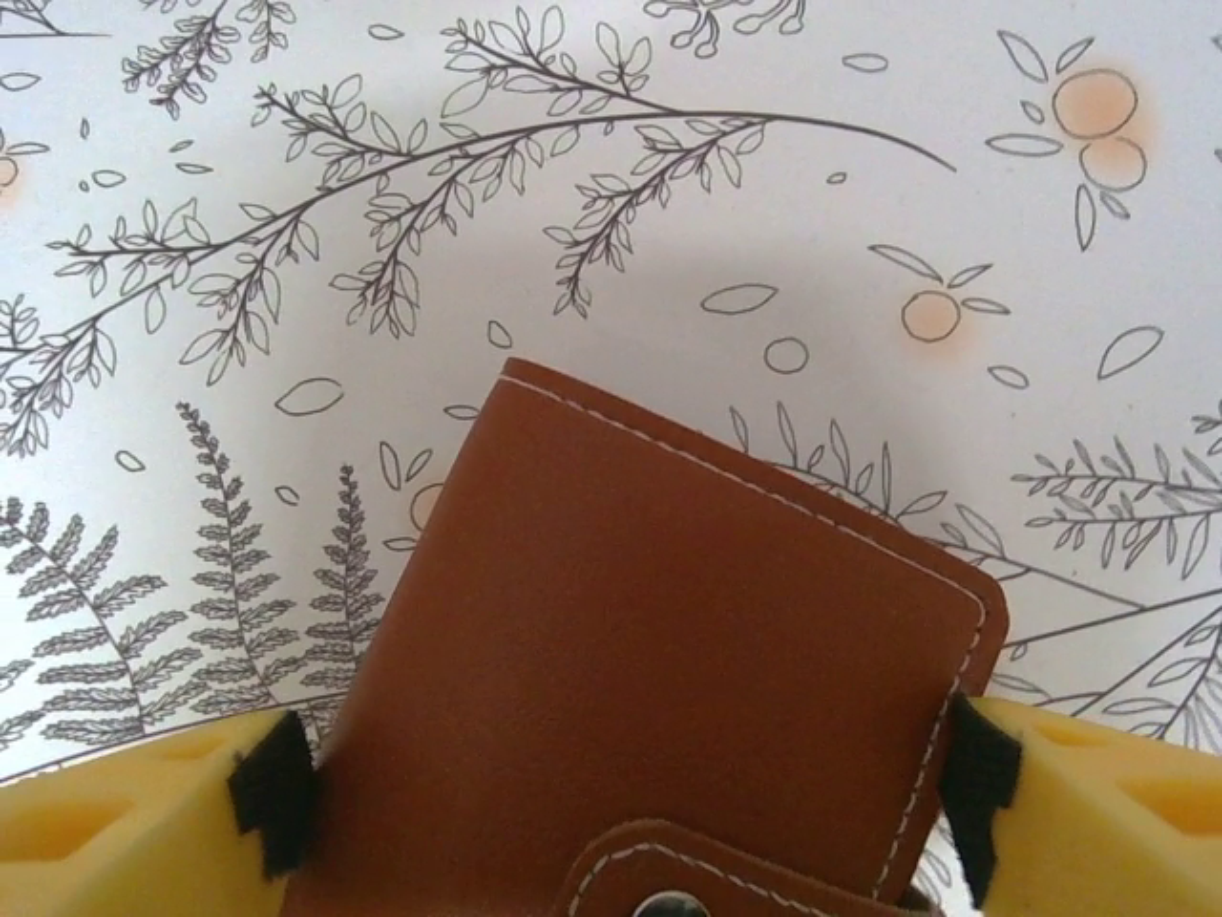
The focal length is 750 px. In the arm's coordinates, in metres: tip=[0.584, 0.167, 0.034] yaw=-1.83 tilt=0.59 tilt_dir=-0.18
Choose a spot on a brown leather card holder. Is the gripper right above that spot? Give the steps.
Brown leather card holder: at (667, 631)
Spot straight below the gripper: (626, 742)
Error right in the picture ≈ 0.006 m
Error up in the picture ≈ 0.014 m
Picture right, in the arm's axes = (cos(yaw), sin(yaw)) = (cos(-1.83), sin(-1.83)) = (-0.256, -0.967)
Picture up, in the arm's axes = (-sin(yaw), cos(yaw)) = (0.967, -0.256)
Move = error right × picture right + error up × picture up = 0.006 × (-0.256, -0.967) + 0.014 × (0.967, -0.256) = (0.012, -0.009) m
Goal = tip + move = (0.584, 0.167) + (0.012, -0.009) = (0.596, 0.158) m
Distance to move = √(0.012² + (-0.009)²) = 0.015 m
Lined up (within 0.02 m)? 0.015 < 0.02, so yes
